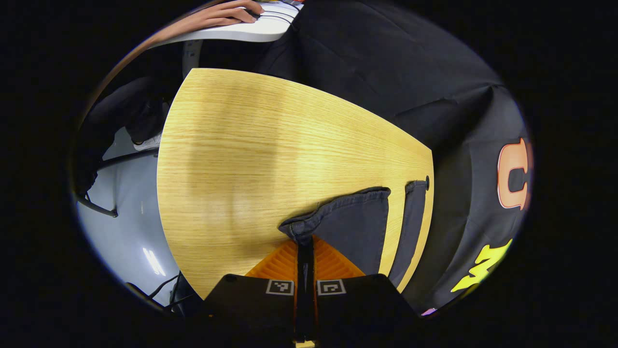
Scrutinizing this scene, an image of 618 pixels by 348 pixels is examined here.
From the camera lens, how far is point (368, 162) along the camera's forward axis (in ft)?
0.70

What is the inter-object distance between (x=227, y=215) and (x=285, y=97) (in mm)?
144

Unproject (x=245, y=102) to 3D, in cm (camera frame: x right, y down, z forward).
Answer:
(-6.1, -8.0, 12.1)

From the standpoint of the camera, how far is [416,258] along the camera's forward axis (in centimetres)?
44.8

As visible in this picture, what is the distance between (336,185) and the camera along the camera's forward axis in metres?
0.18

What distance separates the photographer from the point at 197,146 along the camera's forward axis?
98 mm

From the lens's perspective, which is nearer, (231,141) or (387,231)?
(231,141)

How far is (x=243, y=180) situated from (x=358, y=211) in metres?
0.15

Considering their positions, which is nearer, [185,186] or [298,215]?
[185,186]

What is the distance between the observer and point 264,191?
130 mm

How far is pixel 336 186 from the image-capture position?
0.18 m

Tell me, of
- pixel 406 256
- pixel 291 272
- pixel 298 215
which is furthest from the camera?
pixel 406 256

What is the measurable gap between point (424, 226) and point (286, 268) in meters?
0.57

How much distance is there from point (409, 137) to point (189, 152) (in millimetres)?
436

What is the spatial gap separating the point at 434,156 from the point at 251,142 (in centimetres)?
75.0

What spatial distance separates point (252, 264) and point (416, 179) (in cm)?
41.7

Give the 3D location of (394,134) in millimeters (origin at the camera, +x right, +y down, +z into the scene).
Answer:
(177, -101, 275)

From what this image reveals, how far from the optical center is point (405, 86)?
463 millimetres

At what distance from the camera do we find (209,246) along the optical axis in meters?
0.10

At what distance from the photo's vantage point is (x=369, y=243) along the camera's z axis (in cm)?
20.5

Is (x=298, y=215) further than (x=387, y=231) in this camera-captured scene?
No

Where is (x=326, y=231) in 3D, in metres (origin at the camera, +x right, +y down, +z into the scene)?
(0.019, 0.069, 0.161)

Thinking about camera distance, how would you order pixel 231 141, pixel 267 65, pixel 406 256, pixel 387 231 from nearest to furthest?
pixel 231 141 < pixel 387 231 < pixel 406 256 < pixel 267 65
